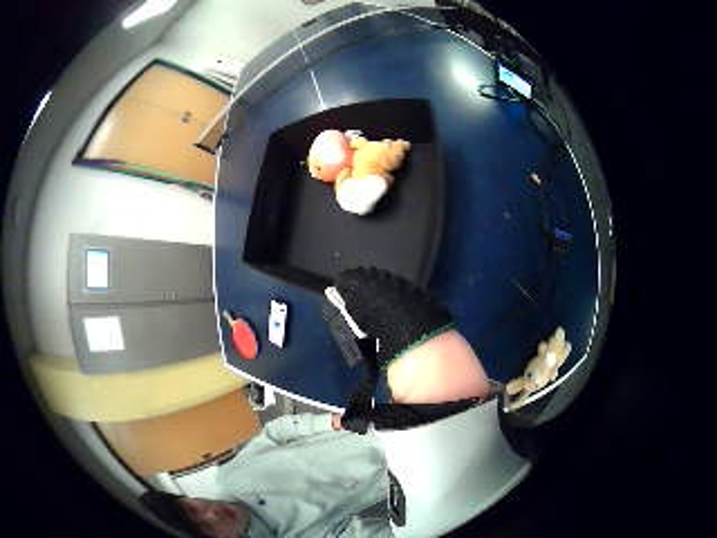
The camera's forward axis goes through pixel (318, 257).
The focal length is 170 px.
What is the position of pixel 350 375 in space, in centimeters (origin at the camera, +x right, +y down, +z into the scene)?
(8.2, 30.1, 38.3)

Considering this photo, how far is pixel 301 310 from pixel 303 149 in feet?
1.485

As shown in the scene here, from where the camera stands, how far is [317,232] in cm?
44.0

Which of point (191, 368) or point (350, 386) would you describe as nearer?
point (350, 386)

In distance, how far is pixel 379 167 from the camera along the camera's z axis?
29.9 cm

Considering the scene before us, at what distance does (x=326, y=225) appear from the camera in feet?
1.402

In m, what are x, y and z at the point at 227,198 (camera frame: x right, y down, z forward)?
(-0.428, -0.279, 0.738)

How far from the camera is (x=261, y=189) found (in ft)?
1.326

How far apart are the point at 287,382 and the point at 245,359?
0.809ft

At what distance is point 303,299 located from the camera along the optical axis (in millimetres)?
470

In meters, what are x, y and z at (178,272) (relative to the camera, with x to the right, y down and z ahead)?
(-0.952, 0.104, 0.974)

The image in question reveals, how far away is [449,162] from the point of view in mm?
283

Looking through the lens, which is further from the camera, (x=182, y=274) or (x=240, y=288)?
(x=182, y=274)

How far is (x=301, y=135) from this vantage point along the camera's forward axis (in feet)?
1.256

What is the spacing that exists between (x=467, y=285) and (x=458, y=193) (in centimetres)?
18.3

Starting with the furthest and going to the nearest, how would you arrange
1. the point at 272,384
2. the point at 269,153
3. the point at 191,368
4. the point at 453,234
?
the point at 191,368, the point at 272,384, the point at 269,153, the point at 453,234

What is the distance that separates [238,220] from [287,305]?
1.348ft

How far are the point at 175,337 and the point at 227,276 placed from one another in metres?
0.738

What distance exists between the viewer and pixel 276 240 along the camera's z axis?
1.587 ft

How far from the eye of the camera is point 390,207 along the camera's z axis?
0.343m

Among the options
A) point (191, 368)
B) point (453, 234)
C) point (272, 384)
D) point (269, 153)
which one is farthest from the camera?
point (191, 368)

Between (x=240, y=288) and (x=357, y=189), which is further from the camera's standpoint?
(x=240, y=288)

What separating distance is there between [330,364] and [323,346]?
54 mm
